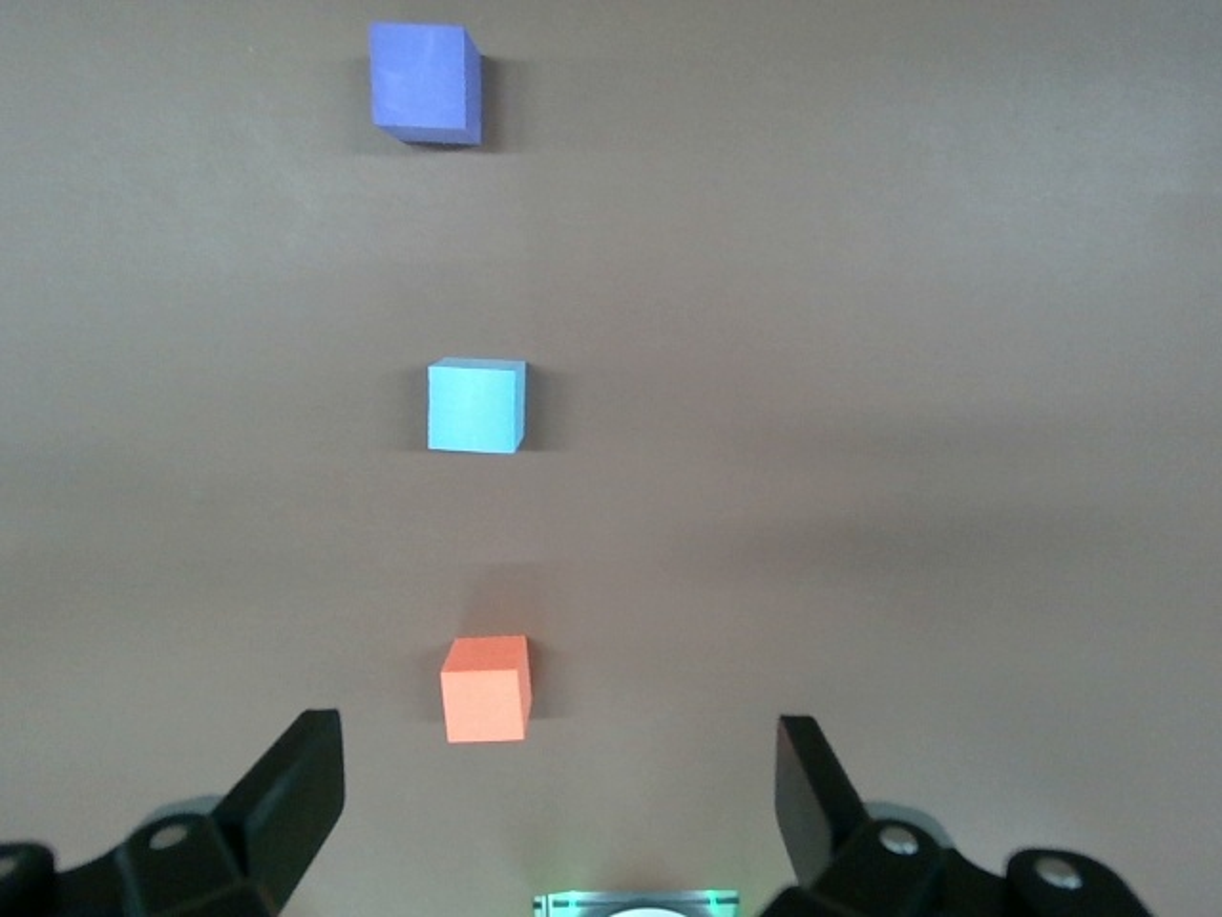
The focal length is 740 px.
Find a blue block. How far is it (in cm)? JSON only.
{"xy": [478, 407], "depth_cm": 51.9}
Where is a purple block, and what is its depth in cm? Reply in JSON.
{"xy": [422, 83], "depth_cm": 46.8}
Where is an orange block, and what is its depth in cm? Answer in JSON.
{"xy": [485, 688], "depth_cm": 57.7}
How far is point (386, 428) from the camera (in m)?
0.585
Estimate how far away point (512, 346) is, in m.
0.571
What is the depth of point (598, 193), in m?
0.544
